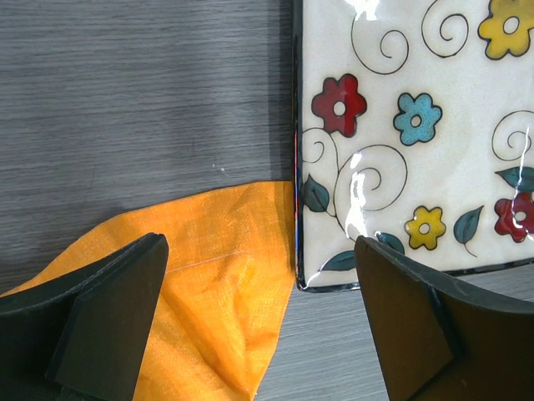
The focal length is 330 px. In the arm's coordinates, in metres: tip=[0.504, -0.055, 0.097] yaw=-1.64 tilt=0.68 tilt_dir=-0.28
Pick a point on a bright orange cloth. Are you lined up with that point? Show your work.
Bright orange cloth: pixel (227, 287)
Going straight down, the gripper lands at: (244, 209)
Gap right in the image ≈ -0.013 m
Gap up in the image ≈ -0.046 m
Image right, in the arm's axes = (cos(yaw), sin(yaw)) = (cos(-1.64), sin(-1.64)) = (-0.069, -0.998)
Image up, in the arm's axes = (-sin(yaw), cos(yaw)) = (0.998, -0.069)
Move = gap right * image right + gap up * image up = -0.013 * (-0.069, -0.998) + (-0.046) * (0.998, -0.069) = (-0.045, 0.016) m
Target = tip + move = (0.504, -0.055) + (-0.045, 0.016) = (0.459, -0.039) m
Length of the move = sqrt((-0.045)^2 + 0.016^2) = 0.048 m
Lined up (within 0.02 m)? 0.048 >= 0.02, so no
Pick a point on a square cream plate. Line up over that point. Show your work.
Square cream plate: pixel (414, 89)
Going straight down, the gripper lands at: (244, 209)
Gap right in the image ≈ 0.112 m
Gap up in the image ≈ 0.077 m
Image right, in the arm's axes = (cos(yaw), sin(yaw)) = (cos(-1.64), sin(-1.64)) = (-0.069, -0.998)
Image up, in the arm's axes = (-sin(yaw), cos(yaw)) = (0.998, -0.069)
Move = gap right * image right + gap up * image up = 0.112 * (-0.069, -0.998) + 0.077 * (0.998, -0.069) = (0.069, -0.117) m
Target = tip + move = (0.504, -0.055) + (0.069, -0.117) = (0.573, -0.172) m
Length of the move = sqrt(0.069^2 + (-0.117)^2) = 0.136 m
Lined up before the move (within 0.02 m)? 0.136 >= 0.02, so no
